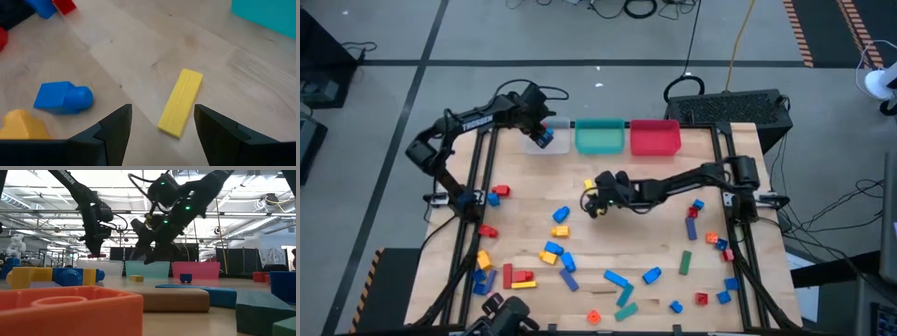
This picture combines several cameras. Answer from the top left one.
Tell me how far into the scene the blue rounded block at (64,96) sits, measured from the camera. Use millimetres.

165 millimetres.

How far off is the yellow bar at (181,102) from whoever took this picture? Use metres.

0.150 metres.

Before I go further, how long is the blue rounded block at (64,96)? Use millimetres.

62 millimetres.

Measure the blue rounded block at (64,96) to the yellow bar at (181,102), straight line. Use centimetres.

12.6 centimetres.

